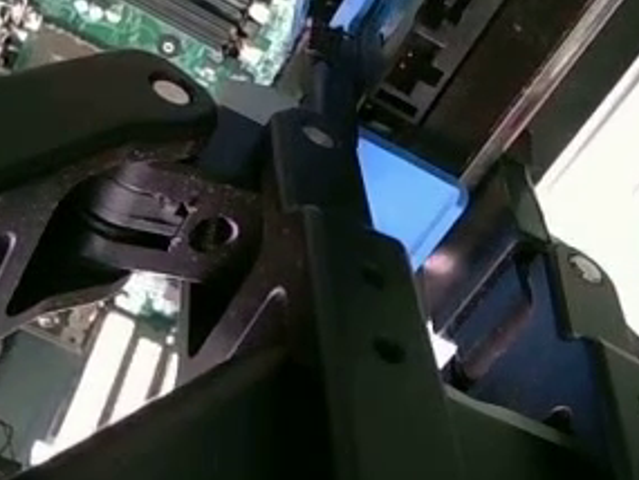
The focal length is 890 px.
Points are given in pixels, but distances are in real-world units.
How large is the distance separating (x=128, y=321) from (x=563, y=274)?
0.431m

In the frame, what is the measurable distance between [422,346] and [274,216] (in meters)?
0.025

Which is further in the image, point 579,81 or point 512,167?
point 579,81

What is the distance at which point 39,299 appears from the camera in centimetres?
10.3

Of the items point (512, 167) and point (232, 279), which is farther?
point (512, 167)

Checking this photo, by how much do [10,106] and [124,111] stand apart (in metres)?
0.013

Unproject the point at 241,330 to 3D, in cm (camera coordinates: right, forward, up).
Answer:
(-0.9, 10.2, -1.0)

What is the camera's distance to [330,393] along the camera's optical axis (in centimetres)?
7.6

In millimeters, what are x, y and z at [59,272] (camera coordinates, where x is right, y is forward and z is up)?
(-30, 105, -4)

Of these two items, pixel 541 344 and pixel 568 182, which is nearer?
pixel 541 344

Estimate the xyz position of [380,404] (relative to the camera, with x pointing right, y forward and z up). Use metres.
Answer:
(0.005, 0.077, -0.014)

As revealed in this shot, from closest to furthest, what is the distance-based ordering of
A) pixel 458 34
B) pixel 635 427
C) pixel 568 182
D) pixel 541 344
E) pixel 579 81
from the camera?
pixel 635 427 < pixel 541 344 < pixel 458 34 < pixel 579 81 < pixel 568 182

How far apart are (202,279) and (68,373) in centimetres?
37.7

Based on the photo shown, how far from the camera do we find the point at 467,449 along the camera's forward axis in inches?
3.38

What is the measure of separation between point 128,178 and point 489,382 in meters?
0.056

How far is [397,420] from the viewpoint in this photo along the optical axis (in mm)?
77

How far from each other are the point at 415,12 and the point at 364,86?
1.4 centimetres

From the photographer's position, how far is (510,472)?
0.282ft

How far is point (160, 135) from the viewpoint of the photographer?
10.2 centimetres

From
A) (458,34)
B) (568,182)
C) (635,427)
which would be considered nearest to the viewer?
(635,427)

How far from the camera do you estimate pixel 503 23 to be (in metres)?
0.131

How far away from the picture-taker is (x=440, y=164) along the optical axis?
14.2 cm

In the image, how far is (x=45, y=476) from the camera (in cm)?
6.6
